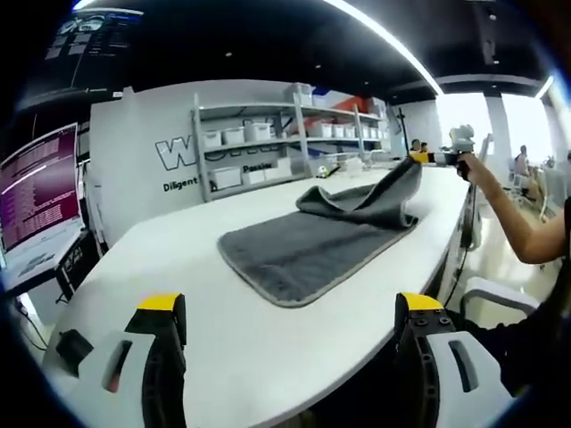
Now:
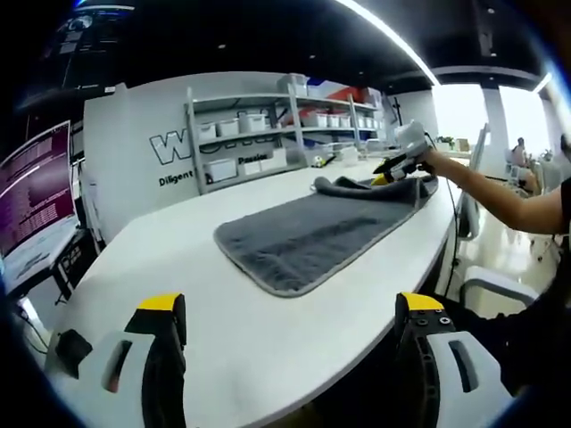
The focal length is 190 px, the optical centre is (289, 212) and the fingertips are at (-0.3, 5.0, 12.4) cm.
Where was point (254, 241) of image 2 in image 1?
[258, 251]
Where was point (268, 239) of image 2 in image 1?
[271, 250]
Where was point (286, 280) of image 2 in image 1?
[289, 290]
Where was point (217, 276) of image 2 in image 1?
[220, 285]
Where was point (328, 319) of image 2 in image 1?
[329, 329]
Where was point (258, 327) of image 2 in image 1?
[259, 336]
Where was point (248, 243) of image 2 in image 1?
[252, 254]
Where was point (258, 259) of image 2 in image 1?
[261, 269]
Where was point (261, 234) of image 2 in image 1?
[265, 245]
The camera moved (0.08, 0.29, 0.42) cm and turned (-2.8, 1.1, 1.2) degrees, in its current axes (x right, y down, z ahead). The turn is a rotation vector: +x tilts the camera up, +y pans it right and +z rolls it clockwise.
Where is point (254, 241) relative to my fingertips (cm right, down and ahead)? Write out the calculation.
Match in image 1: (258, 251)
Lens distortion: small
With the camera's turn undone = (258, 251) rotated by (2.8, -1.1, -1.2) degrees = (255, 242)
Disparity in x = 255 - 254 = 1 px, too small to triangulate
Depth ≈ 32.8 cm
Right of the camera = (x - centre x) · depth / focal length = (254 - 289) · 32.8 / 190 = -6.0 cm
Down from the camera = (y - centre y) · depth / focal length = (241 - 212) · 32.8 / 190 = 5.0 cm
From the fingertips = (right, down, depth) - fingertips = (-6.0, 5.0, 32.8) - (-0.3, 5.0, 12.4) = (-5.7, 0.0, 20.4) cm
Would the fingertips close on that exact spot? no
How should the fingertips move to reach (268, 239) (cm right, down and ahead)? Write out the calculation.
Match in image 1: (271, 250)
Lens distortion: small
With the camera's turn undone = (271, 250) rotated by (2.8, -1.1, -1.2) degrees = (268, 241)
Disparity in y = 241 - 239 = 2 px, too small to triangulate
Depth ≈ 32.5 cm
Right of the camera = (x - centre x) · depth / focal length = (268 - 289) · 32.5 / 190 = -3.6 cm
Down from the camera = (y - centre y) · depth / focal length = (239 - 212) · 32.5 / 190 = 4.6 cm
From the fingertips = (right, down, depth) - fingertips = (-3.6, 4.6, 32.5) - (-0.3, 5.0, 12.4) = (-3.3, -0.4, 20.1) cm
Would the fingertips close on that exact spot? no
